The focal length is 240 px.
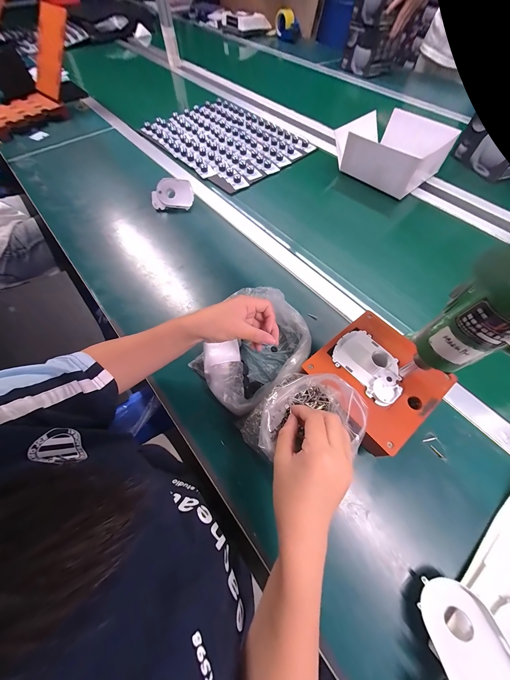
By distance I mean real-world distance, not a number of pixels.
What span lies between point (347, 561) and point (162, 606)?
0.744ft

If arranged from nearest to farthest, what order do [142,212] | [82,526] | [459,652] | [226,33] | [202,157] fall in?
[82,526] → [459,652] → [142,212] → [202,157] → [226,33]

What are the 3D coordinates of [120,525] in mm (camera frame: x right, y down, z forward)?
(-111, 153, 196)

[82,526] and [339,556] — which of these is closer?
[82,526]

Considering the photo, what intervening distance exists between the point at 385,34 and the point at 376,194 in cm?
73.1

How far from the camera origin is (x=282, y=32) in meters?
1.143

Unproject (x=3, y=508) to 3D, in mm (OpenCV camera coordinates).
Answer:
(-160, 108, 152)

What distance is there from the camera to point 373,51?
35.07 inches

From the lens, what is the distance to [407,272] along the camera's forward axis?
0.704 meters

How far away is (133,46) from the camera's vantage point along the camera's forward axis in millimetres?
1147

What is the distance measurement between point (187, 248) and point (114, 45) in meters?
1.394

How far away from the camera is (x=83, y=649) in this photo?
142 mm

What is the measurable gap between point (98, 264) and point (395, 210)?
75.7 cm

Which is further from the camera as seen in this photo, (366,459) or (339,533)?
(366,459)

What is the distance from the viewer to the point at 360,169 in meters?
0.617

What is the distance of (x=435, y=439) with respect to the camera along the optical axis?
13.85 inches

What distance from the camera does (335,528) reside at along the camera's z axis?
308 mm

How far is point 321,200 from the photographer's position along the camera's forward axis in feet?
2.475

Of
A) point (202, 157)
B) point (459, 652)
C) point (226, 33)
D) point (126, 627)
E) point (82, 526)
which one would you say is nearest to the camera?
point (126, 627)

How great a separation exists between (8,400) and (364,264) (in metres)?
0.852

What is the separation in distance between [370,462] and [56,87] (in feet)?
4.923

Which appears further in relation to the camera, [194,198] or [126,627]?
[194,198]

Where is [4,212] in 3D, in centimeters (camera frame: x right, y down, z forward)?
(-80.3, -40.8, 76.5)
